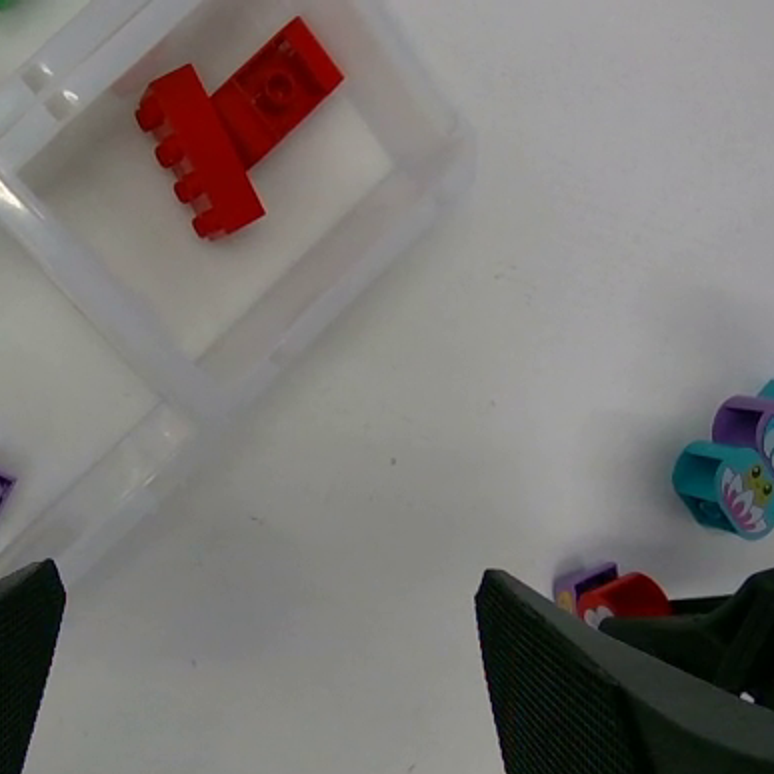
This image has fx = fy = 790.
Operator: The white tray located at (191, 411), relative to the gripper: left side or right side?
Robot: left
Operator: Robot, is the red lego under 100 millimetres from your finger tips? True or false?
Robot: false
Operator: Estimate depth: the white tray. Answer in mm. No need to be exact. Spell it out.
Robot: two hundred seventy-nine millimetres
